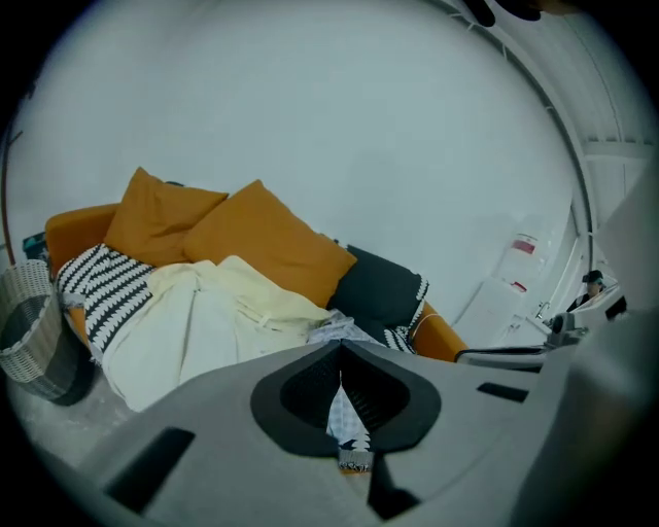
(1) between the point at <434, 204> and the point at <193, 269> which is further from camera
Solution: the point at <434, 204>
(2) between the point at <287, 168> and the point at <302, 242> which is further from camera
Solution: the point at <287, 168>
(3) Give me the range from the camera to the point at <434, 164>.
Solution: 22.8 inches
